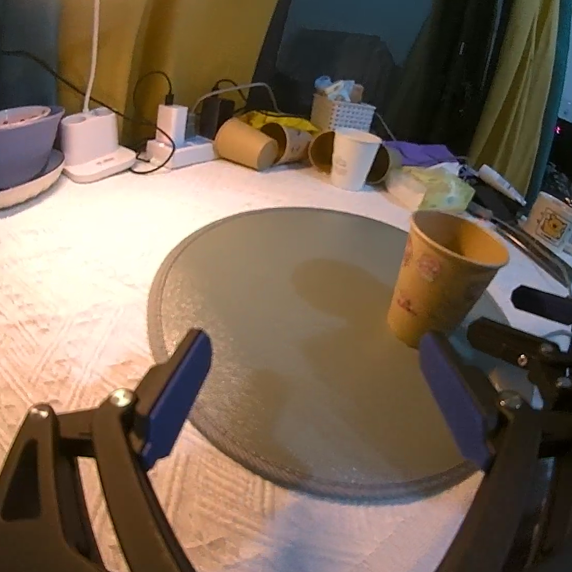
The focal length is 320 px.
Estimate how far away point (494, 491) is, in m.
0.043
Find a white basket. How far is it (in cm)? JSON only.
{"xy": [330, 114], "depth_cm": 57.7}
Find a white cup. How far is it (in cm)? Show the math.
Pixel: (354, 149)
Opposite edges: (333, 156), (372, 163)
Span in pixels = sqrt((372 - 333)^2 + (163 - 156)^2) = 40 px
Physical span: about 6.1 cm
Distance = focal length * physical span / span in pixels = 320 * 6.1 / 40 = 48.8 cm
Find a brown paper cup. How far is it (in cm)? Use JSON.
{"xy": [451, 259], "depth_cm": 17.4}
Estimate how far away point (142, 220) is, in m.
0.296
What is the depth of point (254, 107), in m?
0.566
